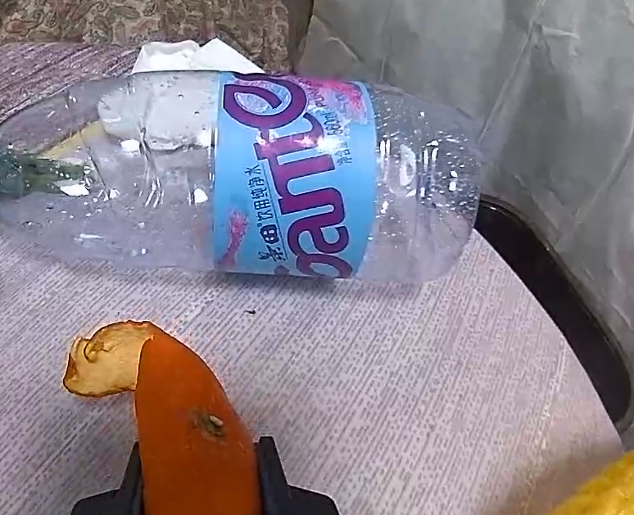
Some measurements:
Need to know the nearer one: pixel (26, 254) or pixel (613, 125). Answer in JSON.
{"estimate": "pixel (26, 254)"}
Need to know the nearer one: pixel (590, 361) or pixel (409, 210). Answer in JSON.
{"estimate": "pixel (409, 210)"}
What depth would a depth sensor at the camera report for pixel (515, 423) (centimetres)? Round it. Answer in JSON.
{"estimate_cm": 17}
